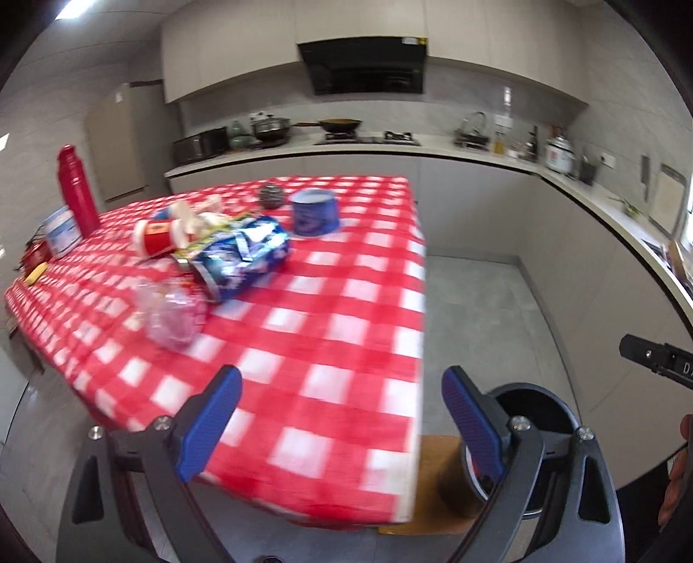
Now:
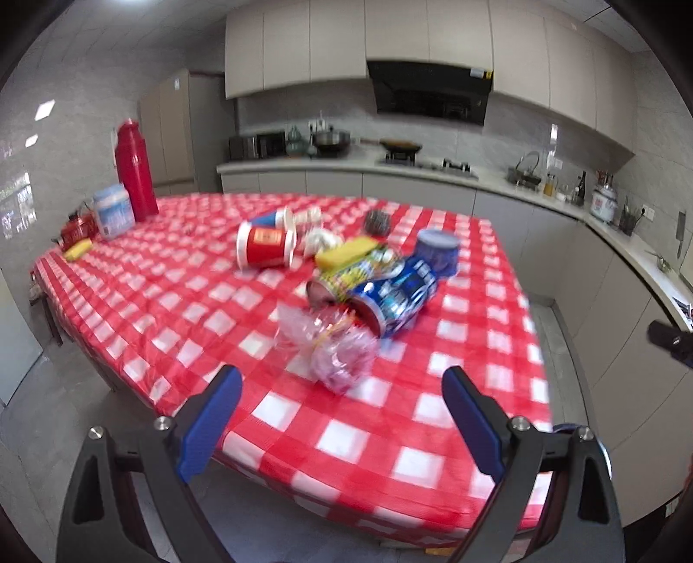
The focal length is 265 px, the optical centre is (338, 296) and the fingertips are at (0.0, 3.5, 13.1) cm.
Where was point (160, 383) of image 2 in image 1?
[71, 361]
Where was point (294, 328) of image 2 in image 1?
[143, 299]
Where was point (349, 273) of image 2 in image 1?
[200, 244]
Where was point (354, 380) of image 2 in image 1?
[187, 339]
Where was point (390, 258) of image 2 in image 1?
[240, 224]
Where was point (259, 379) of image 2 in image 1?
[130, 347]
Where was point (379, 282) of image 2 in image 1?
[214, 246]
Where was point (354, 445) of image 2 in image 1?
[177, 396]
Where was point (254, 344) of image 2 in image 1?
[135, 320]
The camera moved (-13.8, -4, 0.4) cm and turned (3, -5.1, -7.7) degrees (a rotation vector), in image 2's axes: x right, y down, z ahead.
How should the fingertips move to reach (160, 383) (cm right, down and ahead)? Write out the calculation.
Match in image 1: (71, 361)
Lens distortion: too large to triangulate
Depth by eye ~ 21.4 cm
Right of the camera ~ -17.9 cm
Down from the camera ~ 8.8 cm
From the fingertips = (right, down, depth) - fingertips = (-17.9, 8.8, 21.4) - (0.0, 3.5, 13.1) = (-17.9, 5.3, 8.3) cm
Between the fingers? no
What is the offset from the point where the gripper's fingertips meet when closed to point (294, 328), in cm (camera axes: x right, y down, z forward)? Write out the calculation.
Match in image 1: (143, 299)
Lens distortion: too large to triangulate
Depth by eye ~ 23.0 cm
Right of the camera = (x - centre x) * depth / focal length = (294 - 338) * 23.0 / 265 = -3.8 cm
Down from the camera = (y - centre y) * depth / focal length = (328 - 296) * 23.0 / 265 = 2.8 cm
From the fingertips = (right, down, depth) - fingertips = (-3.8, 2.8, 23.0) - (0.0, 3.5, 13.1) = (-3.8, -0.7, 9.9) cm
Between the fingers? no
